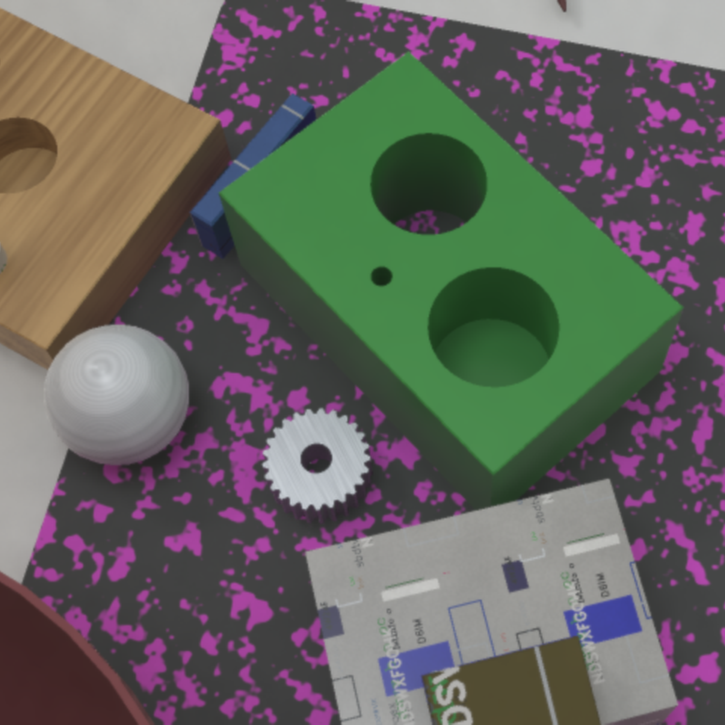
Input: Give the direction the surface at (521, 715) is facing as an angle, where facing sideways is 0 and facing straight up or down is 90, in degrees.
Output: 78 deg.
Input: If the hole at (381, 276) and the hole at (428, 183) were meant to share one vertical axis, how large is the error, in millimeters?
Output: 35 mm.
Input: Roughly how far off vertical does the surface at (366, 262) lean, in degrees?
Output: 89 deg.
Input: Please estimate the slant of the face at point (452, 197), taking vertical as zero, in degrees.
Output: 0 deg.
